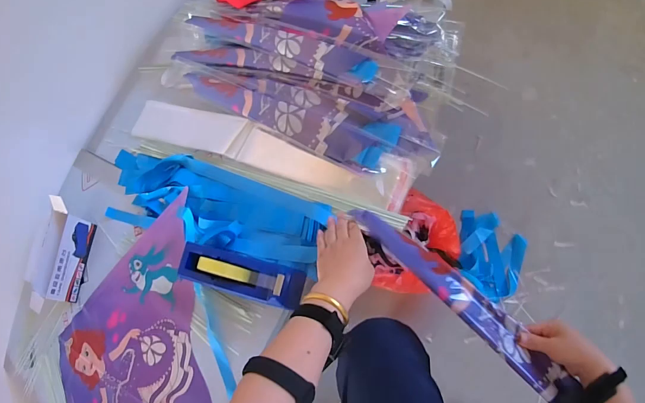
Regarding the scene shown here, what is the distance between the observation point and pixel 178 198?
2.412 ft

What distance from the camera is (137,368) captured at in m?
0.66

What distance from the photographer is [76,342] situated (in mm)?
716

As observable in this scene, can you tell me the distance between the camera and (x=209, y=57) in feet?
2.68

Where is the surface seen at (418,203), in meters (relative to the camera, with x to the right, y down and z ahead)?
(0.237, 0.003, 0.886)

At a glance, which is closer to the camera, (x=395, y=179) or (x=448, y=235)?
(x=395, y=179)

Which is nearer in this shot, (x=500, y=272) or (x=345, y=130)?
(x=345, y=130)

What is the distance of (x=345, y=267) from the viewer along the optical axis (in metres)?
0.49

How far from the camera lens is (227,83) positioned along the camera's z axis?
2.545 feet

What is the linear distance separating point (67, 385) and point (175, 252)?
503 millimetres

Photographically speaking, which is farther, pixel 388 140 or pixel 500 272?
pixel 500 272

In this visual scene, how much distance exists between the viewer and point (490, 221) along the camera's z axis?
1028 millimetres

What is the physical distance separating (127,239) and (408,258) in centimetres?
62.8

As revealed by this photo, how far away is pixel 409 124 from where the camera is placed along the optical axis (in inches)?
26.37

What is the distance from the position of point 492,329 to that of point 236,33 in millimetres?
791

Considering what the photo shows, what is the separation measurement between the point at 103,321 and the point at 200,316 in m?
0.29

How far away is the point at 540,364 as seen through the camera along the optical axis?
0.42 m

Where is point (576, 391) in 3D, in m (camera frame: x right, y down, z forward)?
(0.357, 0.250, 0.361)

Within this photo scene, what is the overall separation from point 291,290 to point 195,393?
30.5 cm

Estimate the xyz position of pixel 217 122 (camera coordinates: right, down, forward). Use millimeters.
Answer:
(-234, -182, 790)

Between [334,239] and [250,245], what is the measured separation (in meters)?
0.20
